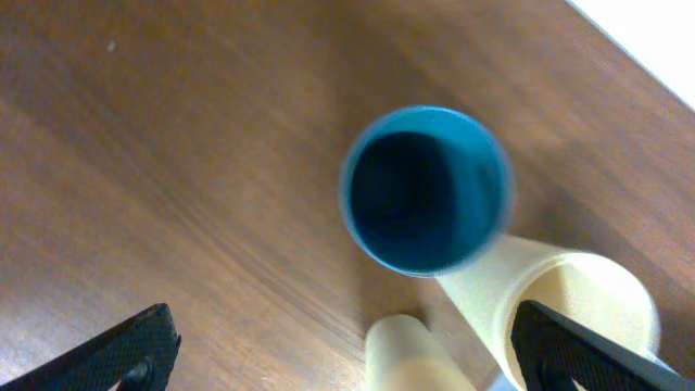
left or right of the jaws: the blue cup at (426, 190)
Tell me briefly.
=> To grasp the blue cup at (426, 190), the jaws have to slide right.
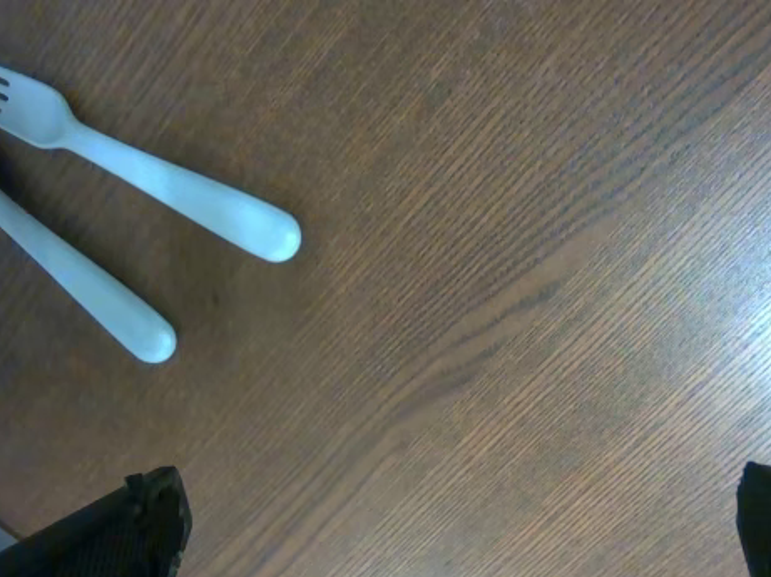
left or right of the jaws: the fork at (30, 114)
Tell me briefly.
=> To grasp the fork at (30, 114), the jaws have to slide left.
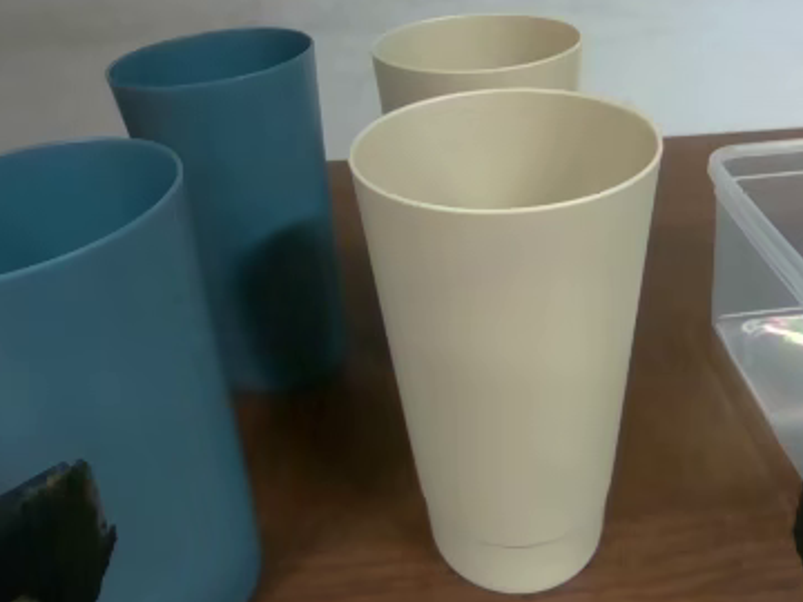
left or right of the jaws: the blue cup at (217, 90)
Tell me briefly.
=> To grasp the blue cup at (217, 90), the jaws have to slide left.
